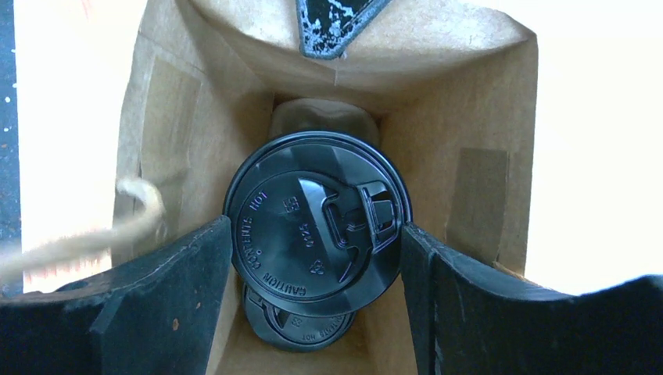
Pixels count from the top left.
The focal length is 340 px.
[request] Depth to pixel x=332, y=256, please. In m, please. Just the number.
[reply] 0.145
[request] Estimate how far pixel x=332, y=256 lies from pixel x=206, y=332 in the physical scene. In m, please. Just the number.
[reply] 0.057
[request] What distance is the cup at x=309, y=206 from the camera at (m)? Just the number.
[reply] 0.143
